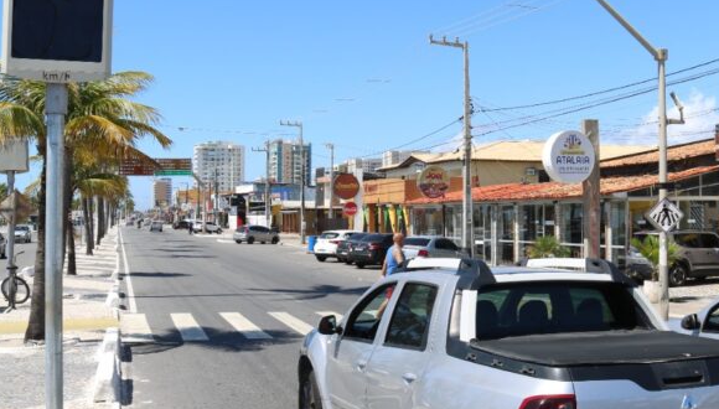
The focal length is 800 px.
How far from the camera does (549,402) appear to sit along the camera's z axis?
11.6 feet

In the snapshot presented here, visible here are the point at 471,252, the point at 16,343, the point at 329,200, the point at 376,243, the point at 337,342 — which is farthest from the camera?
the point at 329,200

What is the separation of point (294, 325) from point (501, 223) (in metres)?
20.3

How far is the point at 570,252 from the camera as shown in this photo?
90.5 ft

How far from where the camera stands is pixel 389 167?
60.0m

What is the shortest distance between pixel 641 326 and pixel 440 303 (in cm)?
130

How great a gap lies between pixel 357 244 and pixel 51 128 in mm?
29044

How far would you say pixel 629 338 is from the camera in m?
4.34

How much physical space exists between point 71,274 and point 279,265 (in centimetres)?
1001

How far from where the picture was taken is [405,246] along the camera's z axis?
31511 mm

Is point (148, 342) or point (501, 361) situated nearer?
point (501, 361)

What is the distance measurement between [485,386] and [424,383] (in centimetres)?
65

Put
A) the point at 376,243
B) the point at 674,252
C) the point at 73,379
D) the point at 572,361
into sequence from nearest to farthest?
1. the point at 572,361
2. the point at 73,379
3. the point at 674,252
4. the point at 376,243

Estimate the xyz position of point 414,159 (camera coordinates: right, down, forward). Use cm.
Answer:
(385, -314, 5548)

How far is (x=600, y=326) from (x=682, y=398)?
1.19m

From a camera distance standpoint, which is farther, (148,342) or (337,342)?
(148,342)

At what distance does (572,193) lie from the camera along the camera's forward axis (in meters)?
27.7

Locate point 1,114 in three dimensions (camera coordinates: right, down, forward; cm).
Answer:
(-488, -123, 1130)

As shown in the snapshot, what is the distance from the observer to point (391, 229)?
53.1 metres

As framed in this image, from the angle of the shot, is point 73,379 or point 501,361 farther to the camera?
point 73,379

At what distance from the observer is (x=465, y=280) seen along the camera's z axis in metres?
4.59

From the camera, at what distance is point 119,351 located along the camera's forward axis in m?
11.8

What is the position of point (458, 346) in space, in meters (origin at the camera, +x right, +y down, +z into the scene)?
(0.54, 0.77, 4.36)
